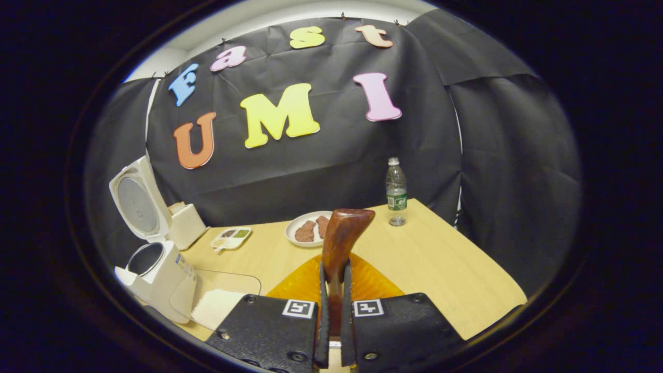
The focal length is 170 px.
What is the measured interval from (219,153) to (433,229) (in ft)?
3.215

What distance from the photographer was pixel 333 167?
72.2 cm

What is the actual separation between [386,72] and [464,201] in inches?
36.94

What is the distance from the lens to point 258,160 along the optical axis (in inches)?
27.65

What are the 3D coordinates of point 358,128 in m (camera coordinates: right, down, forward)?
(0.109, -0.308, 0.675)

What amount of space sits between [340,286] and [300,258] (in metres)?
0.349

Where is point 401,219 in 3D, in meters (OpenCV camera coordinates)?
(0.221, 0.109, 0.499)

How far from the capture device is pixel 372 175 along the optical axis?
74.3 centimetres

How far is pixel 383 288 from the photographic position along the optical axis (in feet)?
0.266

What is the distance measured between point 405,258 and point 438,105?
882mm

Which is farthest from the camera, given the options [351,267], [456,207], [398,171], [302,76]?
[456,207]

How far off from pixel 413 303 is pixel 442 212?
1027mm

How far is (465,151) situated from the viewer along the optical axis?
679 mm

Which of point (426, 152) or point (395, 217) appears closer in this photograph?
point (395, 217)

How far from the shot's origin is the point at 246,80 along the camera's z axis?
58.7 cm

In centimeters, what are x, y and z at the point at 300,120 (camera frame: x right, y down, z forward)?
(-14.9, -35.4, 67.1)

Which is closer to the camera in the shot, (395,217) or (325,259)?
(325,259)

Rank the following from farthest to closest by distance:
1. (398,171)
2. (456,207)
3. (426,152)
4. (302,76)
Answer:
(456,207) > (426,152) > (302,76) > (398,171)

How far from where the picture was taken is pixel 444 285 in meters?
0.224

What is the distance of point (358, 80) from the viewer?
609mm

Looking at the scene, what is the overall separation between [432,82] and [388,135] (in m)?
0.526

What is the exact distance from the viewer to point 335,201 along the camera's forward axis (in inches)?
30.35

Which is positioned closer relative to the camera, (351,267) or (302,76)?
(351,267)
